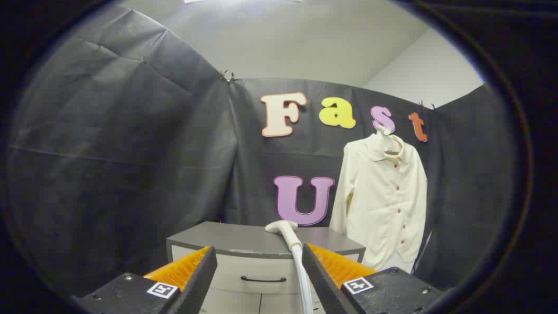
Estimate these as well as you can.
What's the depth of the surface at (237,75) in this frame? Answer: 114 cm.
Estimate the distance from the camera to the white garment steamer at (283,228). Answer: 44 cm.
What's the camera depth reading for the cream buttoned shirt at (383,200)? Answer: 52 cm.
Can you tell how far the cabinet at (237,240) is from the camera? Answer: 41 cm.
